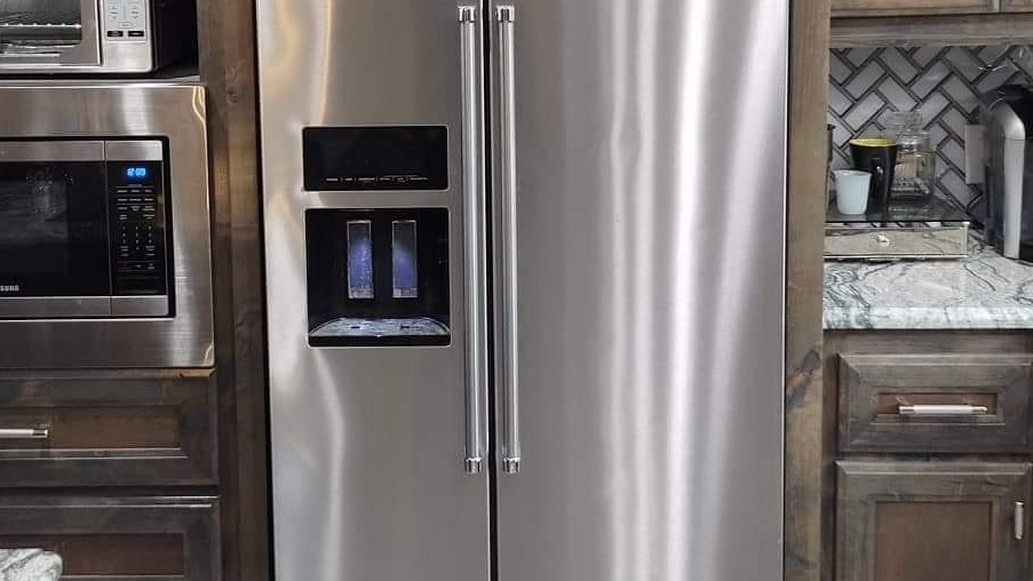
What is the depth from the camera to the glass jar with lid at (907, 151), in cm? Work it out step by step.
Edges: (903, 109), (916, 206)
Actual span across the line of sight ≈ 21.5 cm
Span in the image = √((916 - 903)² + (206 - 109)²) = 98 px
Focal length ≈ 1360 px
Depth = focal length · actual span / span in the image = 1360 · 21.5 / 98 = 298.4 cm
